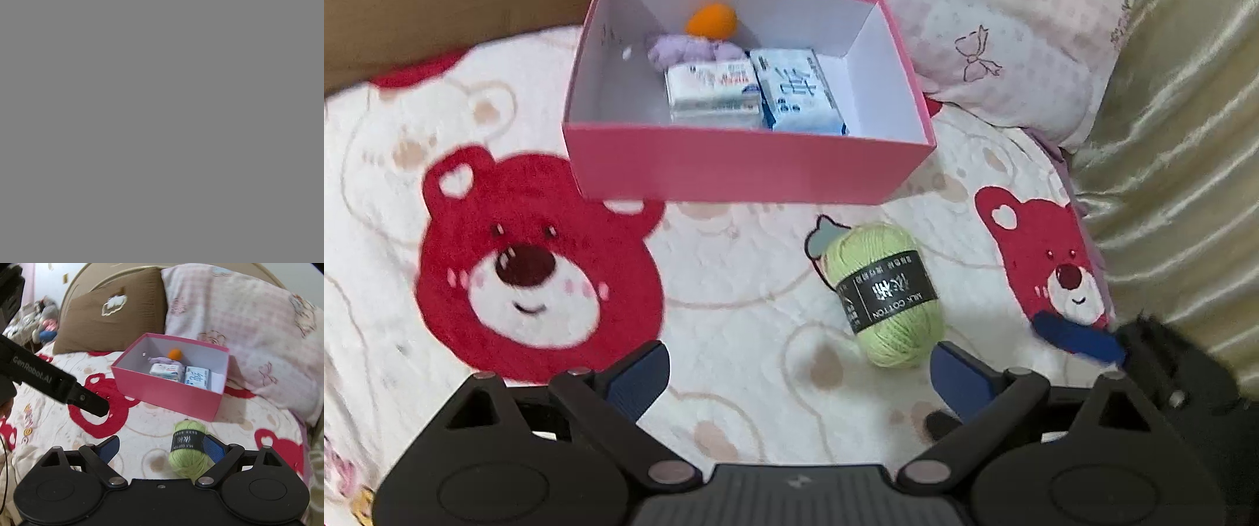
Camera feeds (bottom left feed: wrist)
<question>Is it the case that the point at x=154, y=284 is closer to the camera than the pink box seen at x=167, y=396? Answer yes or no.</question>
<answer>no</answer>
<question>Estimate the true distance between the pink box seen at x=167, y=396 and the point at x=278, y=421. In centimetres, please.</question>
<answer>33.7 cm</answer>
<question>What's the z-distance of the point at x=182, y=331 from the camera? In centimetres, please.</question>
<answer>47.5 cm</answer>
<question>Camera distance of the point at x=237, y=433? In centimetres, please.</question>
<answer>34.2 cm</answer>
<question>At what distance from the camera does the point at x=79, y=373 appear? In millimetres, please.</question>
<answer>535 mm</answer>
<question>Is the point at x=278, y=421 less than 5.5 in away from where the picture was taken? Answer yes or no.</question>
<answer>no</answer>
